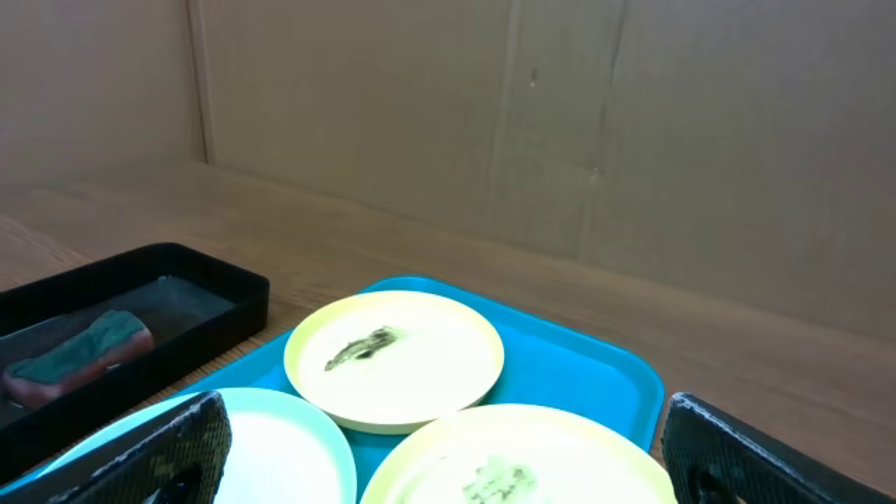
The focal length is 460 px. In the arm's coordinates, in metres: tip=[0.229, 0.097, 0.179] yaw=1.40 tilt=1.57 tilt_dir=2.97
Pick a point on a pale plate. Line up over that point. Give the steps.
Pale plate: pixel (585, 466)
Going straight down, the gripper lands: below the picture
Offset right in the picture ≈ 0.104 m
Offset up in the picture ≈ 0.141 m
Picture right, in the arm's axes = (cos(yaw), sin(yaw)) = (cos(1.40), sin(1.40)) = (0.170, 0.985)
Picture up, in the arm's axes = (-sin(yaw), cos(yaw)) = (-0.985, 0.170)
Move = offset right * picture right + offset up * picture up = 0.104 * (0.170, 0.985) + 0.141 * (-0.985, 0.170) = (-0.121, 0.126) m
New position = tip + move = (0.229, 0.097) + (-0.121, 0.126) = (0.108, 0.223) m
Distance to move = sqrt((-0.121)^2 + 0.126^2) = 0.175 m
Lined up before moving (within 0.02 m)? 0.175 >= 0.02, so no
